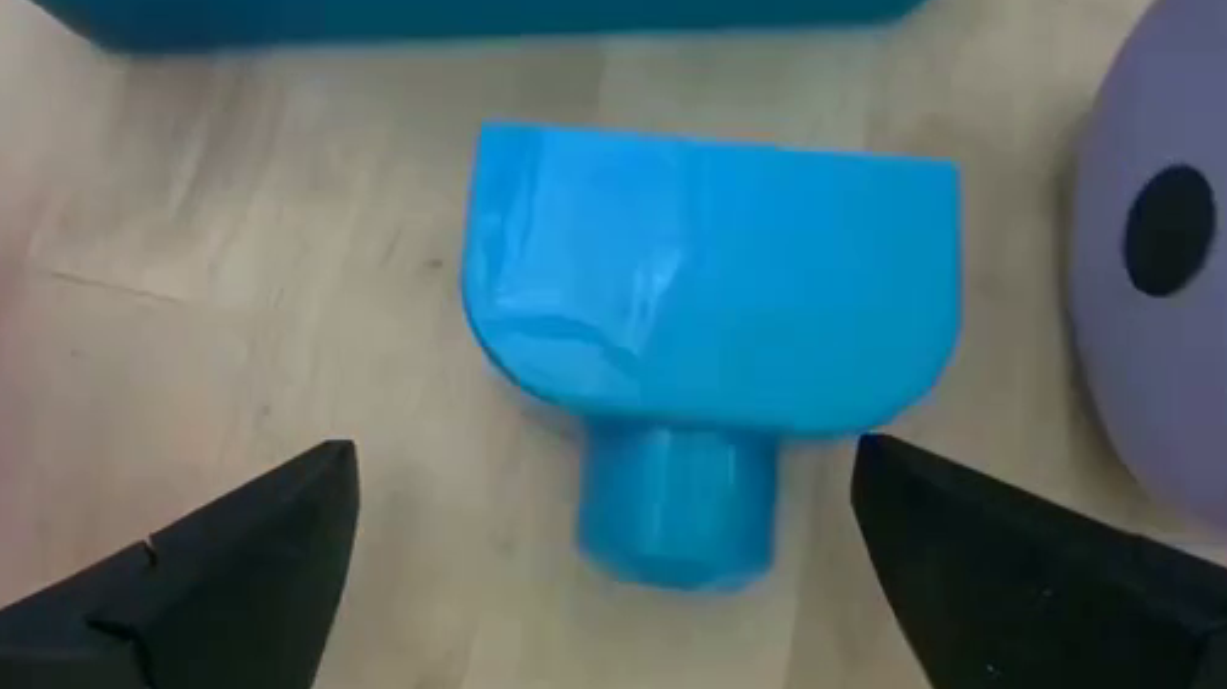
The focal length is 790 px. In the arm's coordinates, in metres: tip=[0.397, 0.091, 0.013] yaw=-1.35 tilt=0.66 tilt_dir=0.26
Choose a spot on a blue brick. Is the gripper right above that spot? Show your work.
Blue brick: at (712, 343)
Spot straight below the gripper: (600, 463)
Offset right in the picture ~ 0.012 m
Offset up in the picture ~ 0.011 m
Picture right, in the arm's axes = (cos(yaw), sin(yaw)) = (cos(-1.35), sin(-1.35)) = (0.219, -0.976)
Picture up, in the arm's axes = (-sin(yaw), cos(yaw)) = (0.976, 0.219)
Move = offset right * picture right + offset up * picture up = 0.012 * (0.219, -0.976) + 0.011 * (0.976, 0.219) = (0.013, -0.009) m
Goal = tip + move = (0.397, 0.091) + (0.013, -0.009) = (0.410, 0.082) m
Distance to move = sqrt(0.013**2 + (-0.009)**2) = 0.016 m
Lined up (within 0.02 m)? 0.016 < 0.02, so yes
